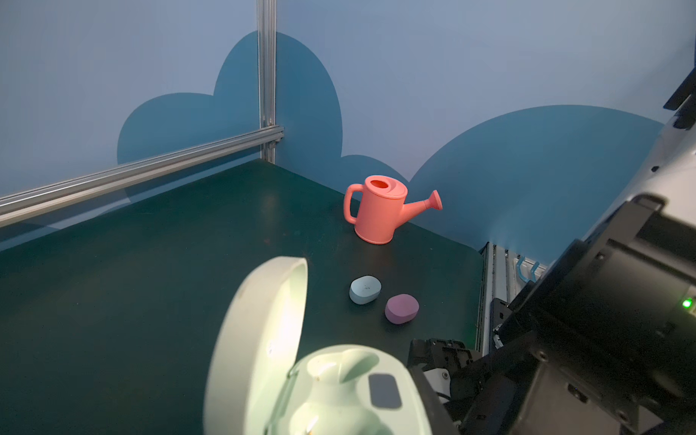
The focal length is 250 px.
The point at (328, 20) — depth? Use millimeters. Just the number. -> 601
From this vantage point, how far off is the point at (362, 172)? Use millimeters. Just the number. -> 709
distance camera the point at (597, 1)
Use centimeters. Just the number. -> 43.2
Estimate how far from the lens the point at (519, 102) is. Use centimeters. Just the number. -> 51.6
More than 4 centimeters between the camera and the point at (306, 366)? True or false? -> true
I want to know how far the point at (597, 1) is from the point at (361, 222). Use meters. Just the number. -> 0.505
